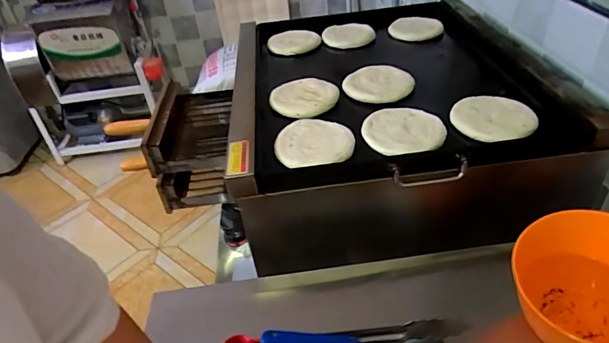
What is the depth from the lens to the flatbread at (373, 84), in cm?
82.6
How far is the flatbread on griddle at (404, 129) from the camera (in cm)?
69.4
